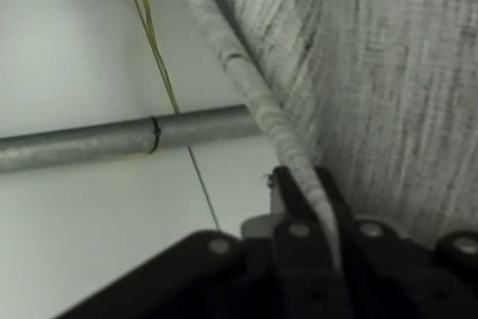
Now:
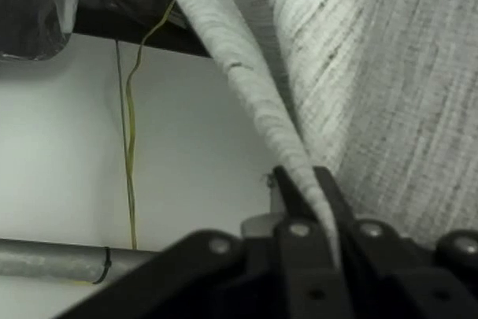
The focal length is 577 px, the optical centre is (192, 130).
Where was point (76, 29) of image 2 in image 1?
out of view
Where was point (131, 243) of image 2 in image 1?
[174, 109]
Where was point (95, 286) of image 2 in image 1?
[151, 155]
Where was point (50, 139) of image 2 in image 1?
[67, 28]
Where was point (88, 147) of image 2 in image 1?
[107, 28]
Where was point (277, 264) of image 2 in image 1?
on the gripper
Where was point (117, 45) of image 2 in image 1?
out of view
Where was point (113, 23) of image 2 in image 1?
out of view
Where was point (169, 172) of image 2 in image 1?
[193, 34]
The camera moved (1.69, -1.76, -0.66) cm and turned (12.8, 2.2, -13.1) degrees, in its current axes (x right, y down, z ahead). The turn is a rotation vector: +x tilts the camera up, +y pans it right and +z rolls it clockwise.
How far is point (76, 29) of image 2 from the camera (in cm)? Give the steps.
Match in image 1: out of view, so can't triangulate
Estimated depth ≈ 144.7 cm
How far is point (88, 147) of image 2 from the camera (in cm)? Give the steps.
Match in image 1: (107, 28)
Lens distortion: small
Corrected for the turn = (107, 28) rotated by (-12.8, -2.2, 13.1) degrees = (97, 138)
Parallax in x = 97 - 88 = 9 px, too small to triangulate
Estimated depth ≈ 105.8 cm
